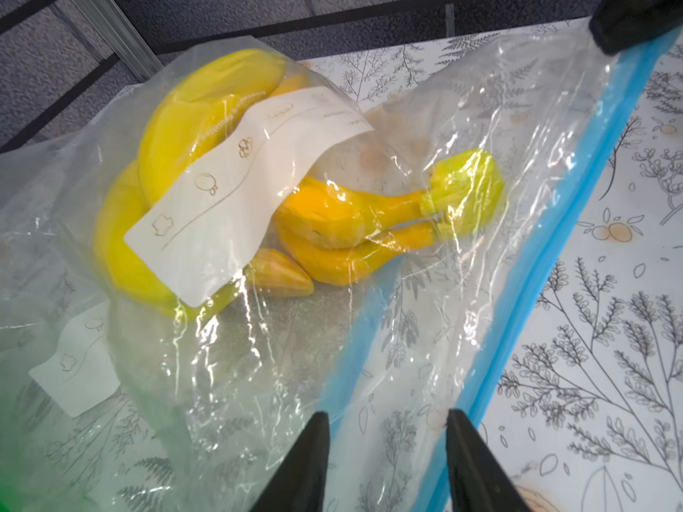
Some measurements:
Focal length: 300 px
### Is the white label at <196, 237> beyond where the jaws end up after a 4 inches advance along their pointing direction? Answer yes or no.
no

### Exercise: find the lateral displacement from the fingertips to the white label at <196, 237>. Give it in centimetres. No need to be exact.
9 centimetres left

